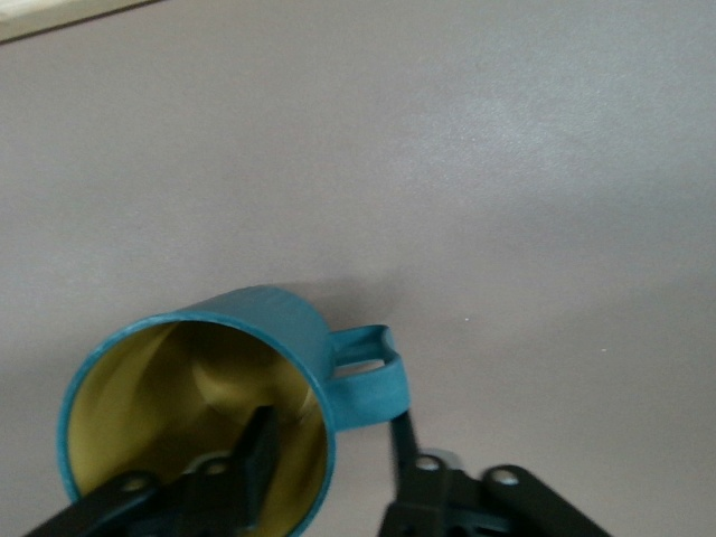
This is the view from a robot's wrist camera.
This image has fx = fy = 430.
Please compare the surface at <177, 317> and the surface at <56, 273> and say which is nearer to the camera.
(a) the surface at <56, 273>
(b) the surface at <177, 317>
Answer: b
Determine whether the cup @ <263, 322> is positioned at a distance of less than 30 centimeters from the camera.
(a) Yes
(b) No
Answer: a
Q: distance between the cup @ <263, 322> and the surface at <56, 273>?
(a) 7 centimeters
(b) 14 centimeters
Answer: b
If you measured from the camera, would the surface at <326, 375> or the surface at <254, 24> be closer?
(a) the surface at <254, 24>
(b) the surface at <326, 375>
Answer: b
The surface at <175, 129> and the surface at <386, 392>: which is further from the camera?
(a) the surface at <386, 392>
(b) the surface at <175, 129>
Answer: b
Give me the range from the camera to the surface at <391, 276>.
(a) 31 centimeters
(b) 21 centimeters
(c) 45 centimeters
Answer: b
